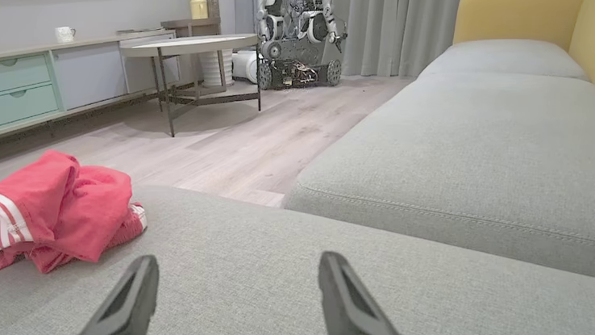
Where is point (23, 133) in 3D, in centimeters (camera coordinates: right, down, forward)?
(-169.2, -23.1, 229.1)

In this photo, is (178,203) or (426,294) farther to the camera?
(178,203)

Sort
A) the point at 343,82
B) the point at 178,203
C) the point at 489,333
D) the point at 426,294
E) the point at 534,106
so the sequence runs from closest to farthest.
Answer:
the point at 489,333 < the point at 426,294 < the point at 178,203 < the point at 534,106 < the point at 343,82

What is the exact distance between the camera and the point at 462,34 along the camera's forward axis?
9.124 feet

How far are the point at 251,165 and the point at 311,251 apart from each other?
1.359m

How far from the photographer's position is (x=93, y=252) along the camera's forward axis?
35.3cm

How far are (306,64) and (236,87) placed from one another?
1.985 ft

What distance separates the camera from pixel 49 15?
2.351m

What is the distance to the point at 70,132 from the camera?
7.758 feet

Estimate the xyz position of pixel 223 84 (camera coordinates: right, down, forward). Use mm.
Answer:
(-628, -693, 3444)

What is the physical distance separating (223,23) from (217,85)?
794 millimetres

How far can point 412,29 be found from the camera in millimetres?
3654

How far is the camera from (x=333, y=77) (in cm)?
345.3

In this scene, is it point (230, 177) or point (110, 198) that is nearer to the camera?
point (110, 198)

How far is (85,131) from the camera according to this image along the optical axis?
7.820 feet

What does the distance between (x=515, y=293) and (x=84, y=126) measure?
270.7 centimetres

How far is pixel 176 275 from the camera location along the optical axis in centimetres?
34.5

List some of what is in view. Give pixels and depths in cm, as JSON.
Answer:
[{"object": "red garment", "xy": [54, 207], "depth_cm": 33.7}]
